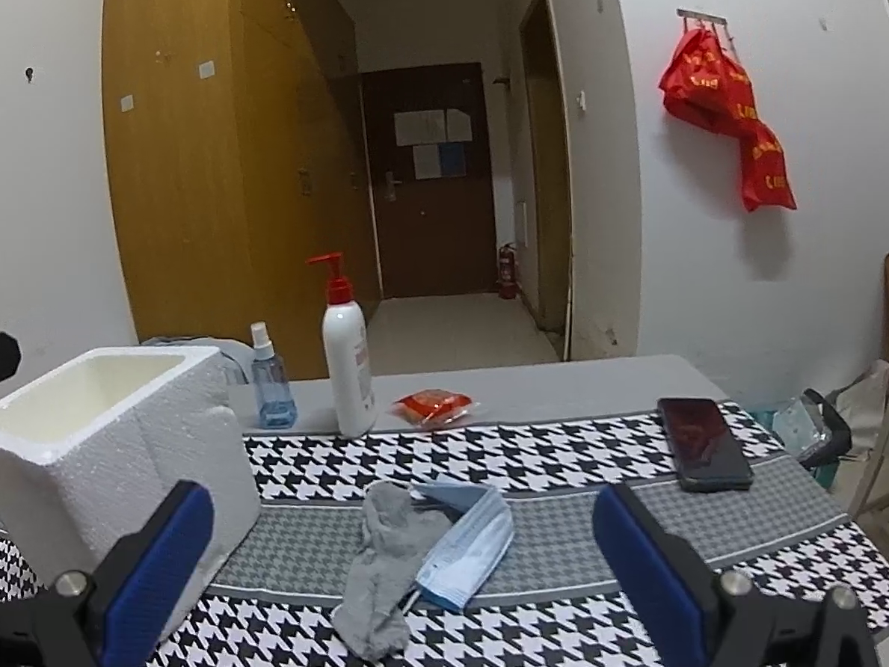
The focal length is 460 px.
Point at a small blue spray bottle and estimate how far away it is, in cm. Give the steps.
Position in the image: (278, 410)
Edge pixels: (263, 322), (280, 428)
Span in the image = sqrt((280 - 263)^2 + (428 - 322)^2) = 107 px
Actual span ≈ 13.0 cm
Depth = focal length * actual span / span in the image = 460 * 13.0 / 107 = 55.9 cm
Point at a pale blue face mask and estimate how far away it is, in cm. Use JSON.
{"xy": [469, 551], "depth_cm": 30.2}
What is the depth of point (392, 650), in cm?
24.5
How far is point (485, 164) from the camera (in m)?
3.623
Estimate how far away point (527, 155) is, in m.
2.817
